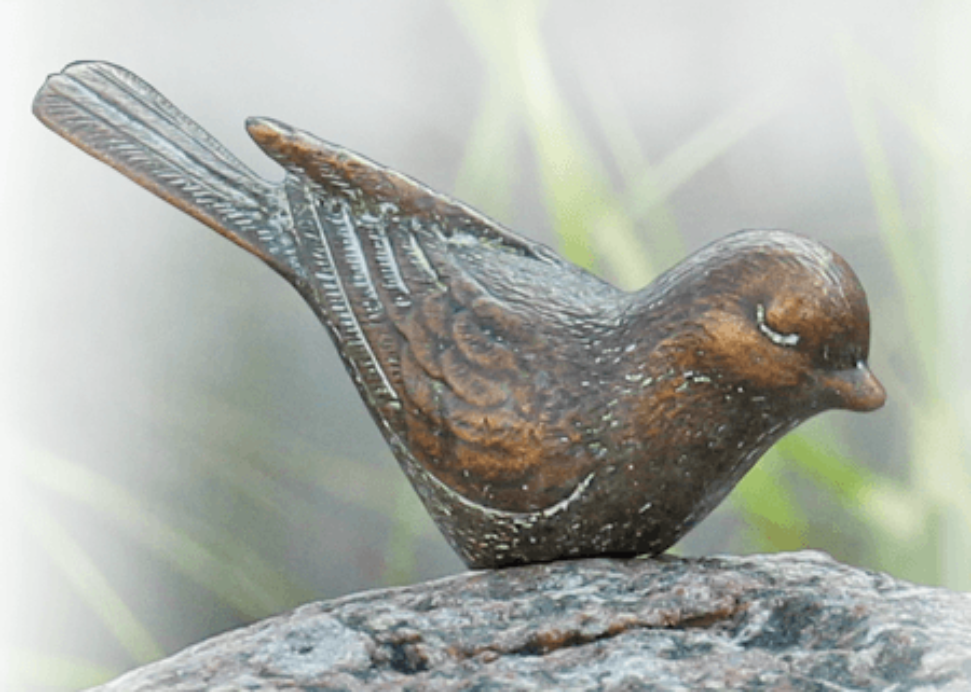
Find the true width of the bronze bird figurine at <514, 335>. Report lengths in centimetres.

4.1

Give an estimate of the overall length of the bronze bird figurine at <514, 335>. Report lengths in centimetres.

12.6

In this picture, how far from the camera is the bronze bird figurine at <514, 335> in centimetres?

21.6

